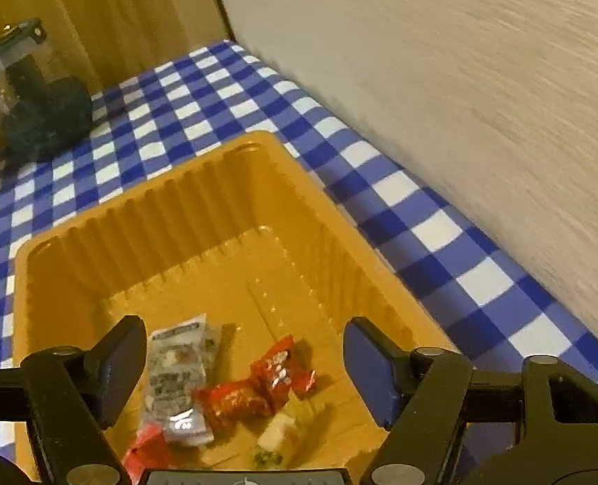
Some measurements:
* **closer one (the point at x=128, y=197, the point at x=241, y=85):** The point at x=128, y=197
* **the point at x=218, y=251 range from camera:** 0.39 metres
* **the point at x=61, y=264 observed depth:** 0.36 metres
* **the point at x=524, y=246 depth (from camera):** 0.30 metres
* **the point at x=523, y=294 camera range:** 0.29 metres
